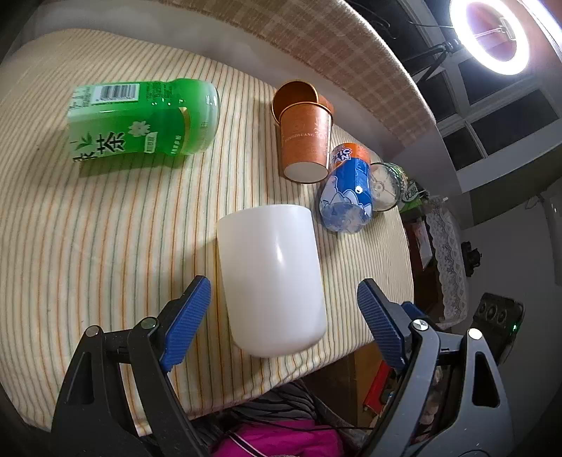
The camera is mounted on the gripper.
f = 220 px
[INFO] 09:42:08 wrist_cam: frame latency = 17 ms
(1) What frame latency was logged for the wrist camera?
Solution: The logged frame latency was 17 ms.
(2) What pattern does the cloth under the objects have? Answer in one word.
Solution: Striped
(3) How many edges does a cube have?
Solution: A cube has twelve edges.
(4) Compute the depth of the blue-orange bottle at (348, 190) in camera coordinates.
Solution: 23.6 cm
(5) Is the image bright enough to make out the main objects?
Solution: Yes, the scene is well lit and the main objects are easy to make out.
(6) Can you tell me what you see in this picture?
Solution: My black gripper with blue-lined fingers is reaching towards a smooth white rounded object on a cloth, with a green bottle, brown cups and a few other colourful containers nearby.
